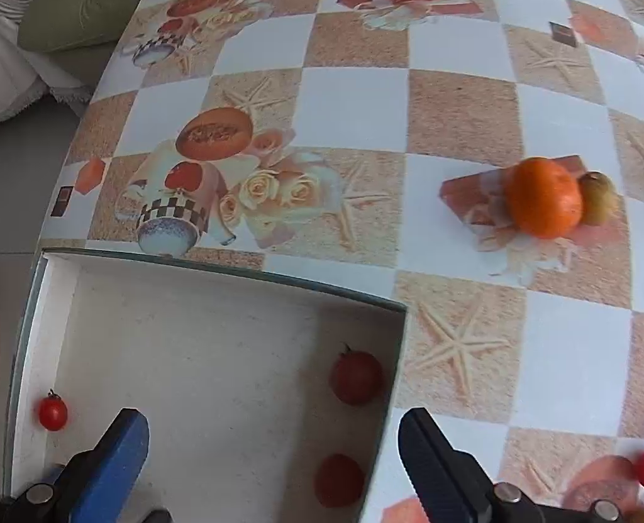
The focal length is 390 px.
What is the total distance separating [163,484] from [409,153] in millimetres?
221

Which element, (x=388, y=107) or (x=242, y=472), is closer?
(x=242, y=472)

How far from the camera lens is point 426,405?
6.45 inches

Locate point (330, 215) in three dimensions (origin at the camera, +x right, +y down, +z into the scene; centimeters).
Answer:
(0.5, -2.4, 19.8)

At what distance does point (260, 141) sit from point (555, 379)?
204 millimetres

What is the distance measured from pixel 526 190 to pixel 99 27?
0.822m

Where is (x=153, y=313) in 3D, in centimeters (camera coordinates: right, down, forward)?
(-9.3, 2.8, 19.9)

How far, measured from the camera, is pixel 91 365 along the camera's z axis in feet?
0.651

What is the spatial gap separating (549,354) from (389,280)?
0.287ft

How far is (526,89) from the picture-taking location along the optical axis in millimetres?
198

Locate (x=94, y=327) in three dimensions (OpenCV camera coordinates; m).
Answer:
(-0.139, 0.038, 0.205)

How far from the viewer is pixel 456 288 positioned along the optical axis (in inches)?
6.94

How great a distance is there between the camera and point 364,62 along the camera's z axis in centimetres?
22.3

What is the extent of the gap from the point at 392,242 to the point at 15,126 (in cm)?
179.0

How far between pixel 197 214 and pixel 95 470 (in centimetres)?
16.6

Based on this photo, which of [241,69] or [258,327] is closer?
[258,327]

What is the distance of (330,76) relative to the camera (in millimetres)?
225

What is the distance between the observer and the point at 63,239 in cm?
23.5

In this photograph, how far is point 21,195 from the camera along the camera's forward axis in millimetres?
1078

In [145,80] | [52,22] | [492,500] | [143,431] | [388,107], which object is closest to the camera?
[492,500]

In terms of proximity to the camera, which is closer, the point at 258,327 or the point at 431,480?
the point at 431,480

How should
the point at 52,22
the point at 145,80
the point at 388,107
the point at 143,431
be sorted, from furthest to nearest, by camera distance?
the point at 52,22 → the point at 145,80 → the point at 388,107 → the point at 143,431

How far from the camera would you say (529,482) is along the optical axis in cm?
14.2
